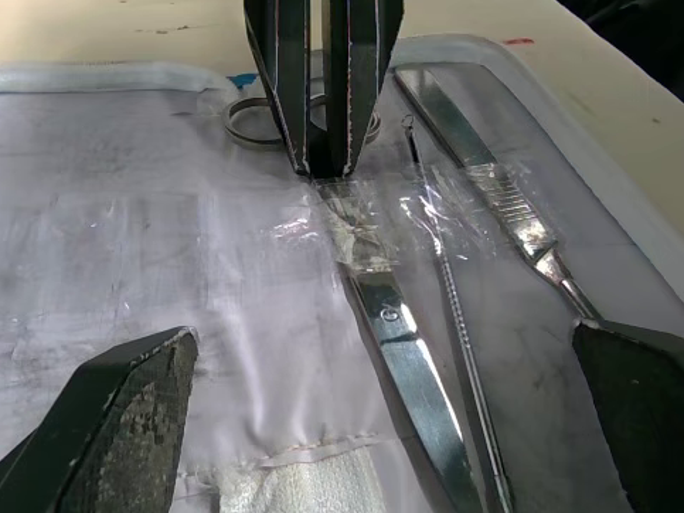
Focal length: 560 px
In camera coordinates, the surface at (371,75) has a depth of 13.2 cm.
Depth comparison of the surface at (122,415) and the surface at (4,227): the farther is the surface at (4,227).
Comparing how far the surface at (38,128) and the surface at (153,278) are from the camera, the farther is the surface at (38,128).
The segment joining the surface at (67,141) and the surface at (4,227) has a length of 3.7 cm.
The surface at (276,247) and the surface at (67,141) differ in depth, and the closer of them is the surface at (276,247).
